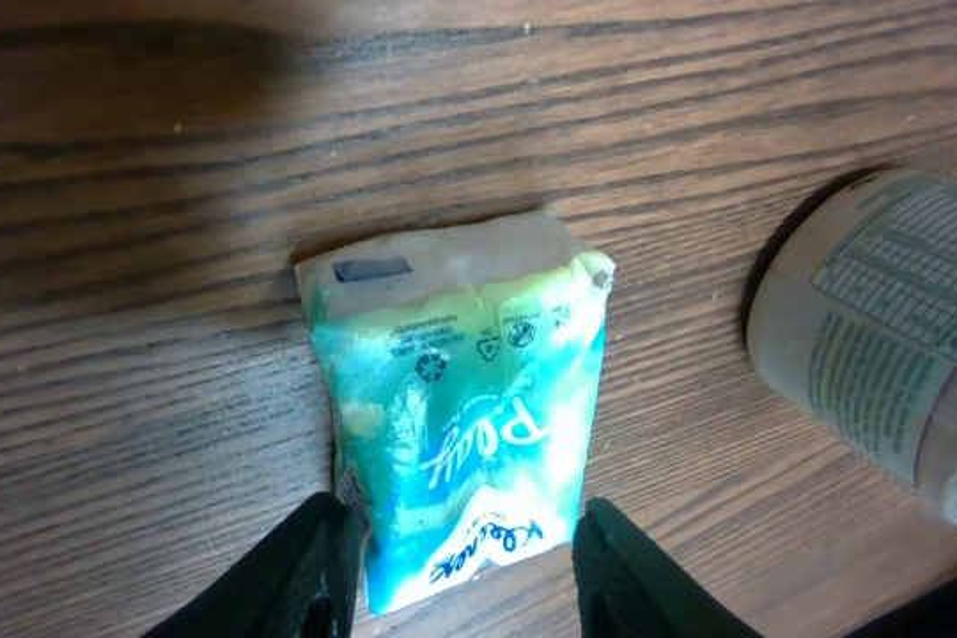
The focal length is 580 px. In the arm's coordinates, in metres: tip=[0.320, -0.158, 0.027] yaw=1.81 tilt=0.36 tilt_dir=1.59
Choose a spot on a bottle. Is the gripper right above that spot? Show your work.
Bottle: at (885, 330)
Spot straight below the gripper: (436, 485)
Gap right in the picture ≈ 0.095 m
Gap up in the picture ≈ 0.017 m
Picture right, in the arm's axes = (cos(yaw), sin(yaw)) = (cos(1.81), sin(1.81)) = (-0.237, 0.972)
Picture up, in the arm's axes = (-sin(yaw), cos(yaw)) = (-0.972, -0.237)
Move = gap right * picture right + gap up * picture up = 0.095 * (-0.237, 0.972) + 0.017 * (-0.972, -0.237) = (-0.039, 0.088) m
New position = tip + move = (0.320, -0.158) + (-0.039, 0.088) = (0.281, -0.070) m
Distance to move = sqrt((-0.039)^2 + 0.088^2) = 0.096 m
Lined up (within 0.02 m)? 0.096 >= 0.02, so no
